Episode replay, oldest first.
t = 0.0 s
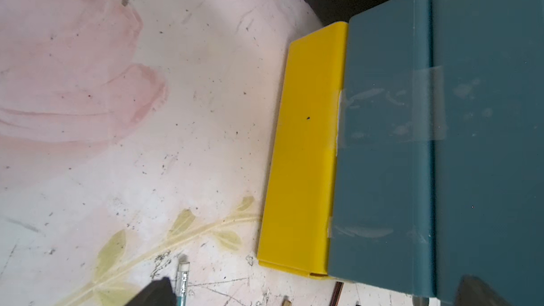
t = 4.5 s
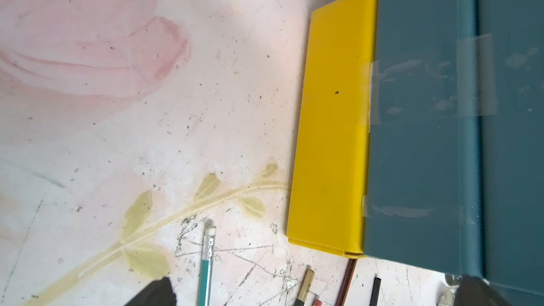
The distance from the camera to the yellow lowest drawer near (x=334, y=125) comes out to 0.242 metres.
